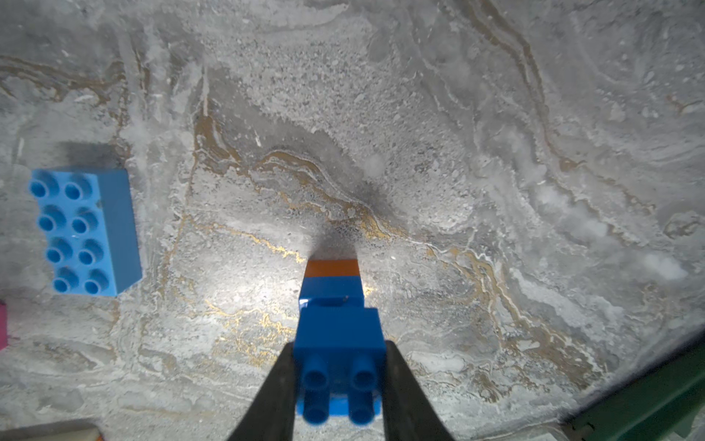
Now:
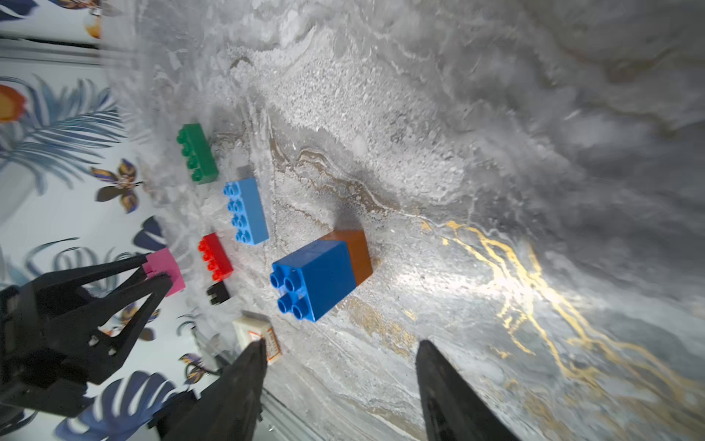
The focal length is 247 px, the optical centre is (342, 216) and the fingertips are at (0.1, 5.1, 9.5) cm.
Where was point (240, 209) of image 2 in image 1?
[92, 228]
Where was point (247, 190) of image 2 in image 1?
[111, 192]
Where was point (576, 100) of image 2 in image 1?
[545, 174]
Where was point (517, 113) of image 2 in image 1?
[516, 173]
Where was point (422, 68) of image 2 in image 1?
[461, 115]
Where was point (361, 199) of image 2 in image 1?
[363, 223]
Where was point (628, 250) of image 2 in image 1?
[547, 264]
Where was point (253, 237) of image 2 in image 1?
[116, 281]
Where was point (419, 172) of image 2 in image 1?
[436, 203]
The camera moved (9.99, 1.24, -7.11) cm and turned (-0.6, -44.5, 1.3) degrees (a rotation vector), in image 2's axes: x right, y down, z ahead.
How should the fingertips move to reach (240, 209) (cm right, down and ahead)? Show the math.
Match in image 1: (92, 228)
Lens distortion: small
With the camera's turn undone = (92, 228) rotated by (0.6, 44.5, -1.3) degrees = (339, 224)
Shift in x = 339 - 240 = 99 px
Pixels from centre = 339 - 342 = -3 px
Depth = (focal length * move right - pixels from centre * move ahead) / shift = (247 * 9.99 - (-3) * (-7.11)) / 99 = (2467.53 - 21.33) / 99 = 2446.2 / 99 = 24.7 cm
Right of the camera = (x - centre x) * depth / focal length = (240 - 342) * 24.7 / 247 = -10.2 cm
Down from the camera = (y - centre y) * depth / focal length = (209 - 216) * 24.7 / 247 = -0.7 cm
Offset = (right, down, depth) - fingertips = (-10.2, -0.7, 24.7) - (0.1, 5.1, 9.5) = (-10.3, -5.8, 15.2) cm
Would the fingertips close on that exact spot? no
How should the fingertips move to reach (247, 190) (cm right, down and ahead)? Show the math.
Match in image 1: (111, 192)
Lens distortion: small
With the camera's turn undone = (111, 192) rotated by (0.6, 44.5, -1.3) degrees = (348, 198)
Shift in x = 348 - 247 = 101 px
Pixels from centre = 348 - 342 = 6 px
Depth = (focal length * move right - pixels from centre * move ahead) / shift = (247 * 9.99 - 6 * (-7.11)) / 101 = (2467.53 - (-42.66)) / 101 = 2510.19 / 101 = 24.9 cm
Right of the camera: about -9.5 cm
Down from the camera: about -2.4 cm
Offset = (right, down, depth) - fingertips = (-9.5, -2.4, 24.9) - (0.1, 5.1, 9.5) = (-9.6, -7.5, 15.4) cm
Would the fingertips close on that exact spot? no
